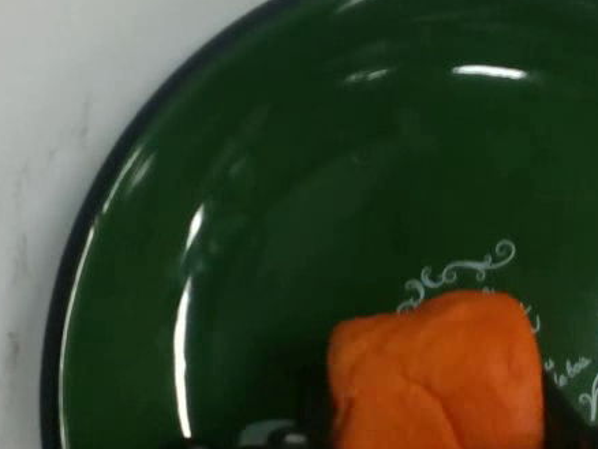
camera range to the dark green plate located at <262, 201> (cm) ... 22.4
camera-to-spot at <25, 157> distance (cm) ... 23.4
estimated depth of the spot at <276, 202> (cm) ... 22.5
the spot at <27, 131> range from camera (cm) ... 23.5
